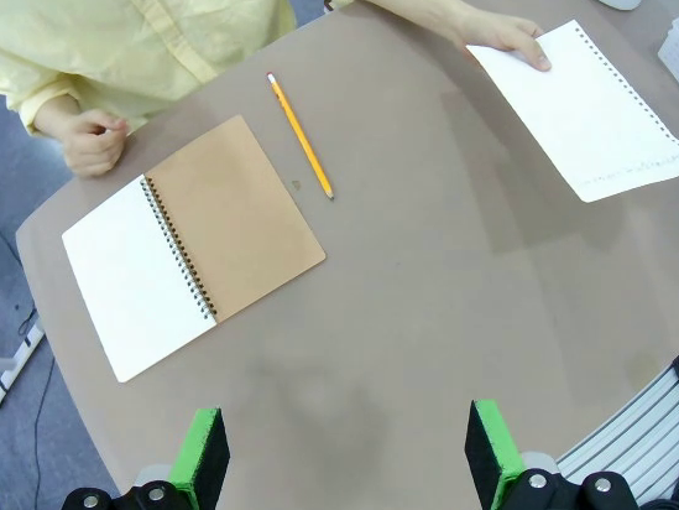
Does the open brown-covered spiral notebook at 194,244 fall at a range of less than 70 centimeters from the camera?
Yes.

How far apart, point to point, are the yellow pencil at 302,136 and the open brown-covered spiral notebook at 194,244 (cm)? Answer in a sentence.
As the crow flies, the yellow pencil at 302,136 to the open brown-covered spiral notebook at 194,244 is 17 centimeters.

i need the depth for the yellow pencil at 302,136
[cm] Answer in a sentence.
The range from the camera to the yellow pencil at 302,136 is 49 centimeters.

